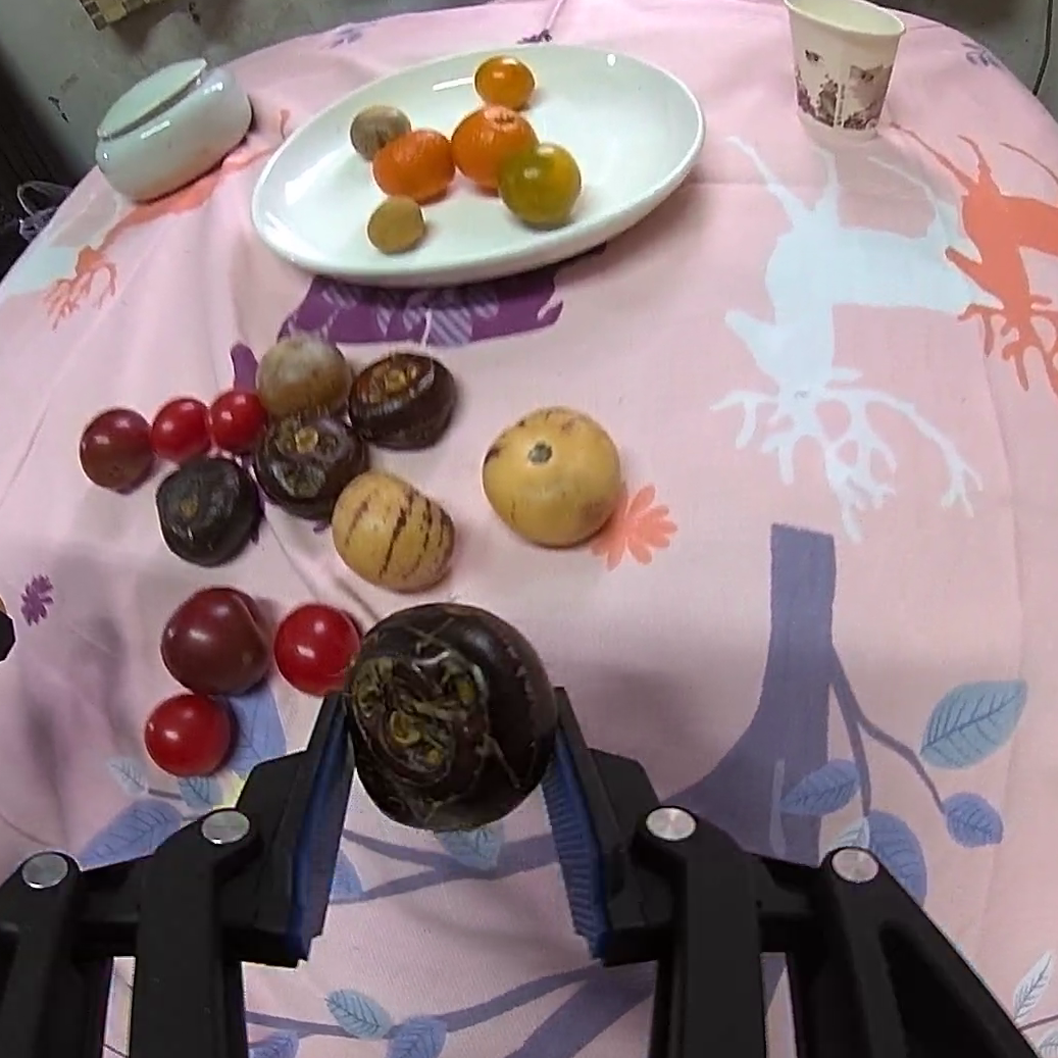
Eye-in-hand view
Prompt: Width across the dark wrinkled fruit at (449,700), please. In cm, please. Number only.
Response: 3.6

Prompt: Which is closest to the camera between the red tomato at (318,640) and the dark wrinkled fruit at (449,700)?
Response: dark wrinkled fruit

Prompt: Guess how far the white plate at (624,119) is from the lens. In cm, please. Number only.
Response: 29.7

